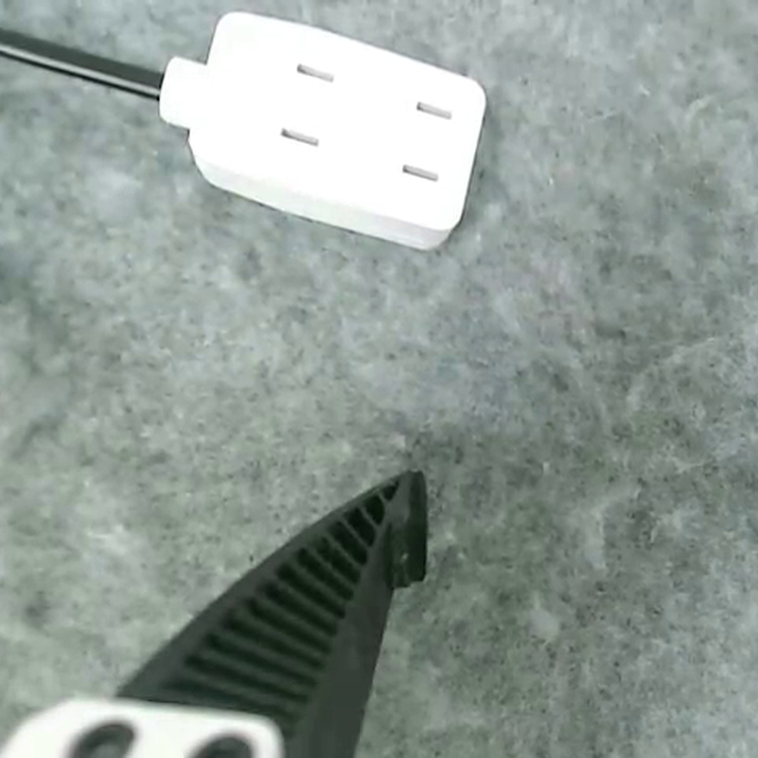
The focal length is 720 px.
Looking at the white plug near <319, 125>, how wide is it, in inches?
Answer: 1.3 inches
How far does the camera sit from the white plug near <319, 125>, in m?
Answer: 0.131 metres
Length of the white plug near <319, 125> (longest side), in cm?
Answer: 5.6 centimetres
